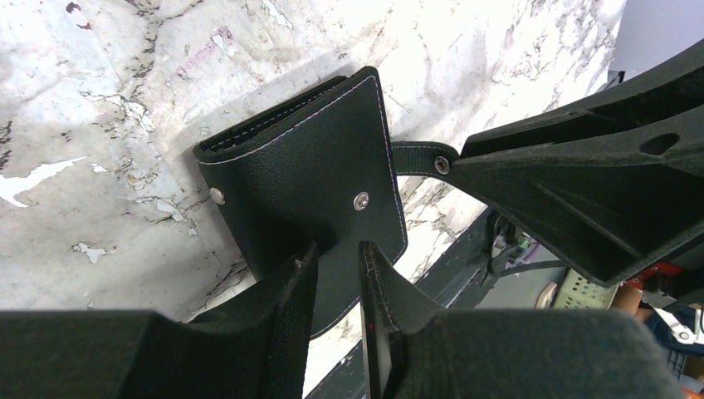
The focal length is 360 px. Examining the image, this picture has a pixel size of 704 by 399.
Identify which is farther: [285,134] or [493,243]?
[493,243]

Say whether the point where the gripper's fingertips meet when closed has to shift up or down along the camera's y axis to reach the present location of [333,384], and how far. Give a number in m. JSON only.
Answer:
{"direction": "down", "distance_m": 0.098}

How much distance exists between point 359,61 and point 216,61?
66 mm

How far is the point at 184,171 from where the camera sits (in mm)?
117

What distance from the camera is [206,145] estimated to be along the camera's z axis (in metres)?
0.117

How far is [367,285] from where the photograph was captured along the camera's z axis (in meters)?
0.097

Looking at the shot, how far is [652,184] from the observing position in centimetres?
11.8

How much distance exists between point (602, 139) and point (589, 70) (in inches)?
15.67

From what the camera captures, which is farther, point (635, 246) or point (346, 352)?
point (346, 352)

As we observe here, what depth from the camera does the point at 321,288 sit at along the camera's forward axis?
0.524 feet

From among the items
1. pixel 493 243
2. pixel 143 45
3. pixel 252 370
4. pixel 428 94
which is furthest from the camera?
pixel 493 243

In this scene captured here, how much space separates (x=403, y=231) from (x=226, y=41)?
0.406 feet

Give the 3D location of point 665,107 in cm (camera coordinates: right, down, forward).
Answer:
(10.9, -3.4, 12.5)

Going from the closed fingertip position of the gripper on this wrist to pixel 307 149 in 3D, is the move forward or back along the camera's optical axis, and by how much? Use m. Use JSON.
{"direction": "back", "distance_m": 0.022}

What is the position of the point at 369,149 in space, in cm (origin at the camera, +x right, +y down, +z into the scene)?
(0.6, -2.3, 15.1)

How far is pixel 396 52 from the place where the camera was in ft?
0.567

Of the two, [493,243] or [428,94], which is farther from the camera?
[493,243]

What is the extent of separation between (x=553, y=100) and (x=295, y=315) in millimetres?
385

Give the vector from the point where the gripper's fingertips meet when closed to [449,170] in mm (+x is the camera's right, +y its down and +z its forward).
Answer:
(51, -34, 20)

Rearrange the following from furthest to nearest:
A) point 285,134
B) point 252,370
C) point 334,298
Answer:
1. point 334,298
2. point 285,134
3. point 252,370

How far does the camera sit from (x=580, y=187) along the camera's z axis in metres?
0.135

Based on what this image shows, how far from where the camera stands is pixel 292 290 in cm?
9.1

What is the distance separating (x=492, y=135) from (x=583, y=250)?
0.202ft

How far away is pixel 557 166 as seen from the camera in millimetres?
135

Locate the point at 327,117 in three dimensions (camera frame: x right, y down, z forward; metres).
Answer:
(-0.010, -0.031, 0.129)

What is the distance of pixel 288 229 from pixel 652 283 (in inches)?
5.46

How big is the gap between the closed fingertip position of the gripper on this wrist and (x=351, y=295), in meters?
0.038
